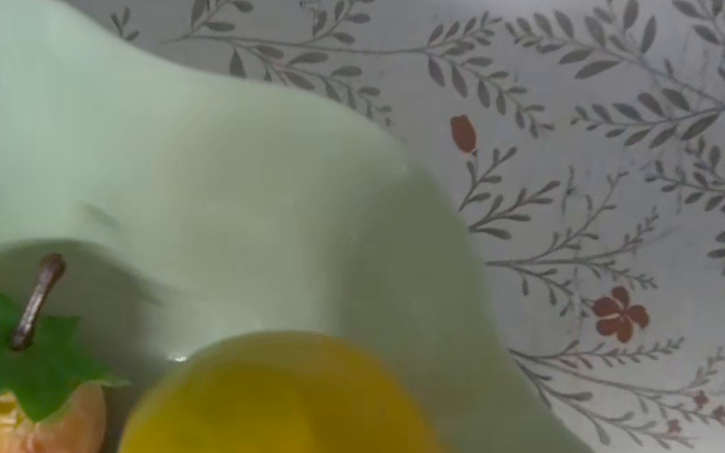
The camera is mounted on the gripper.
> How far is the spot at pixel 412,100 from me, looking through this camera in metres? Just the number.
0.169
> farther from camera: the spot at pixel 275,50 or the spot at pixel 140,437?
spot at pixel 275,50
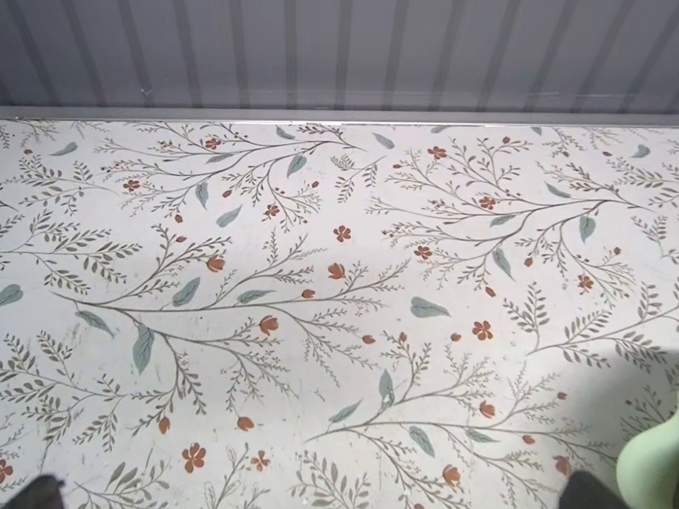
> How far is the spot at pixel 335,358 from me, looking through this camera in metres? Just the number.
0.391
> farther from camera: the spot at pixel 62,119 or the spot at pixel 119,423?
spot at pixel 62,119
